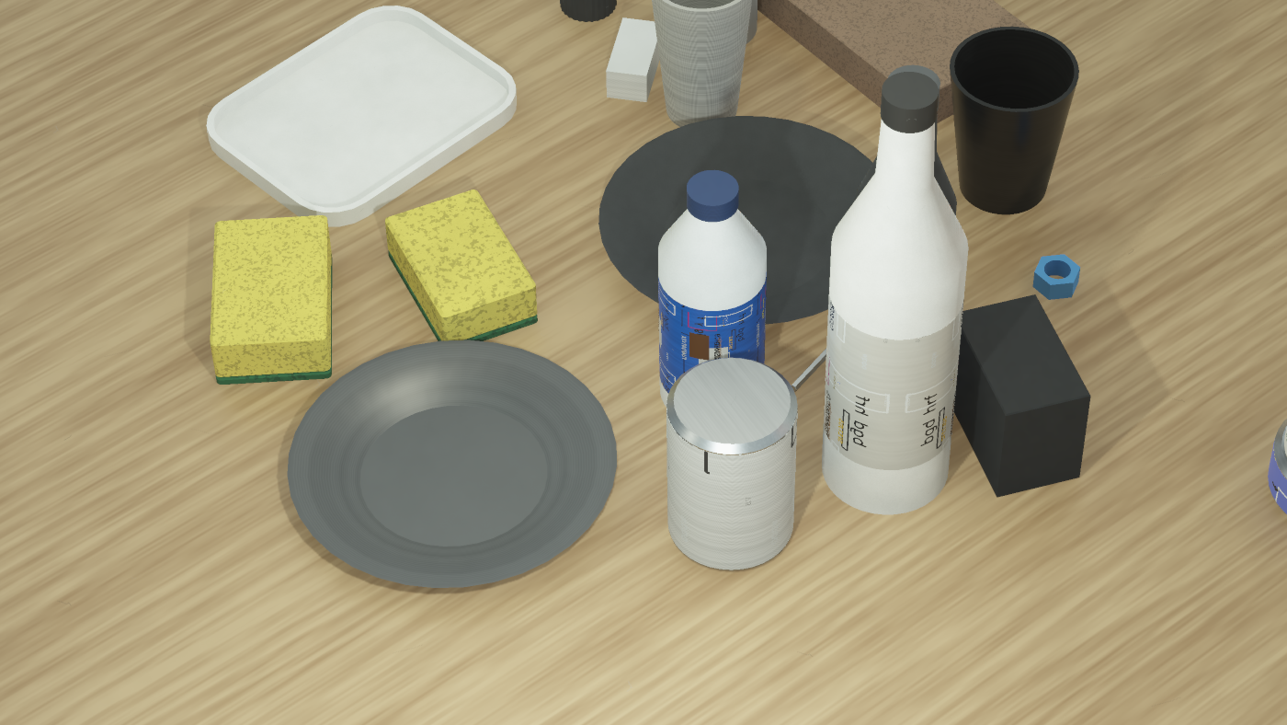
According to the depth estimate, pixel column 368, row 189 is 6.6 feet from the camera.
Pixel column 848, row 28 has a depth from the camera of 6.8 feet.
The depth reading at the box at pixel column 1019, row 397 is 5.8 feet.
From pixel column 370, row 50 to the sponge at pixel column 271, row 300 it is 0.9 feet.
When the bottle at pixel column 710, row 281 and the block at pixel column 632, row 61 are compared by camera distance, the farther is the block.
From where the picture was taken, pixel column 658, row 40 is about 6.6 feet away.
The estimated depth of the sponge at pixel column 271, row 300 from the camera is 6.2 feet.
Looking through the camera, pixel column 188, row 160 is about 6.7 feet away.
